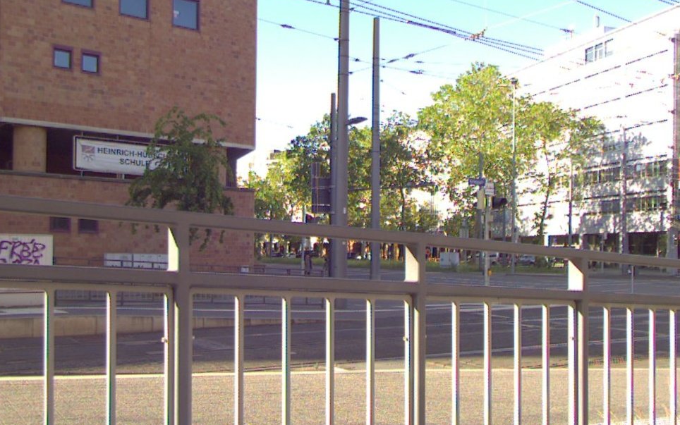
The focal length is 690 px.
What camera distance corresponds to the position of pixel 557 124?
211ft

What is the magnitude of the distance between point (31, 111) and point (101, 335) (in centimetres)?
2057

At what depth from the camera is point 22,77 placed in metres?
27.7

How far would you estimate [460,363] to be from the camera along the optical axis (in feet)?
27.3

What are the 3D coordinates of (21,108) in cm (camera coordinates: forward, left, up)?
(2759, 1305, 409)

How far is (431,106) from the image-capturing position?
235ft

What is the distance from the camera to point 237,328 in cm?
1161

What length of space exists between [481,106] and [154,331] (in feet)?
222

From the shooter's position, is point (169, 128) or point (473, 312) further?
point (169, 128)

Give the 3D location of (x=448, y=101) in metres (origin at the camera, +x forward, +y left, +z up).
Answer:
(74.14, -11.15, 11.06)

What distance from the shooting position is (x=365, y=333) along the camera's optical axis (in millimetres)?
11502

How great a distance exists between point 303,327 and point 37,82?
68.9ft

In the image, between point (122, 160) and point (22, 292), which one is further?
point (122, 160)

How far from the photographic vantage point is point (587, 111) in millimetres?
65627

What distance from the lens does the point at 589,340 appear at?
10945 millimetres

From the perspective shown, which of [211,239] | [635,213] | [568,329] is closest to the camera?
[568,329]

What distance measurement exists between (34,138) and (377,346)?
23095 mm

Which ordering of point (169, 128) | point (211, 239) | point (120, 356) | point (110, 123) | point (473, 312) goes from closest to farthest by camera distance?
point (120, 356) → point (473, 312) → point (169, 128) → point (110, 123) → point (211, 239)

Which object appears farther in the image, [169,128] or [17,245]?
[169,128]

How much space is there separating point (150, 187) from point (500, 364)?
61.9 feet

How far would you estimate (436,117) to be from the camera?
70670 millimetres

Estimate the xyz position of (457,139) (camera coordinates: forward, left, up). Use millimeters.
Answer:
(70167, -11406, 6870)

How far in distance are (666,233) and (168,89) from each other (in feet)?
179
